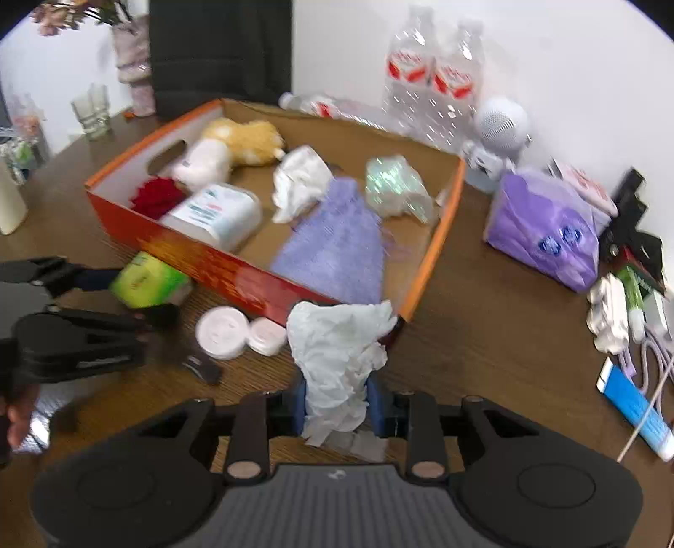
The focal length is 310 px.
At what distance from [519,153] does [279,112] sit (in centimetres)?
32.0

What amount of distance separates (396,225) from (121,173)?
11.90 inches

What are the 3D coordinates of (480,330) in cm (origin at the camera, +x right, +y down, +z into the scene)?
(12.2, 2.3, 24.8)

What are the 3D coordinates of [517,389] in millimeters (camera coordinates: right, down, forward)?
(147, 70, 219)

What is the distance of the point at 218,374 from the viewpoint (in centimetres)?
20.9

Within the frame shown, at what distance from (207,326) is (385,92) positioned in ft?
1.262

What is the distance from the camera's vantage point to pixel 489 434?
0.218 ft

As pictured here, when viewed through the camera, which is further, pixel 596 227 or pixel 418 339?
pixel 596 227

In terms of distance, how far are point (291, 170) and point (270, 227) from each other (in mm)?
70

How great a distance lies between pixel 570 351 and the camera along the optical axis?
242 mm

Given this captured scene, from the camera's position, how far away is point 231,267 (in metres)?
0.191

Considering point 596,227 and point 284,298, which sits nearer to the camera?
point 284,298

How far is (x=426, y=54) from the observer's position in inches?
11.47

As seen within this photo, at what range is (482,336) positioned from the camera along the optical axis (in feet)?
0.804

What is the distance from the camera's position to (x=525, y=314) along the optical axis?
10.30 inches

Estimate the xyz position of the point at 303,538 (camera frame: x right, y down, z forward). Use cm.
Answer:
(-0.5, 3.7, 3.9)

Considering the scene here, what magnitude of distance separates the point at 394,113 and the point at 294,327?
1.287 ft

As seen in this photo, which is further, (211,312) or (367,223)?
(367,223)

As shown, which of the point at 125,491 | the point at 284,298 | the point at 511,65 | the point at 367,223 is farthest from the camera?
the point at 511,65

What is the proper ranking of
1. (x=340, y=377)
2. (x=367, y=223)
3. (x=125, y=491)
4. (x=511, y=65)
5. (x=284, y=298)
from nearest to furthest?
1. (x=125, y=491)
2. (x=340, y=377)
3. (x=284, y=298)
4. (x=367, y=223)
5. (x=511, y=65)

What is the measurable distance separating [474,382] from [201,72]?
1.810ft

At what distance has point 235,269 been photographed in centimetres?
19.1

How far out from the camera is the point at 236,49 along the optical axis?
31.2 cm
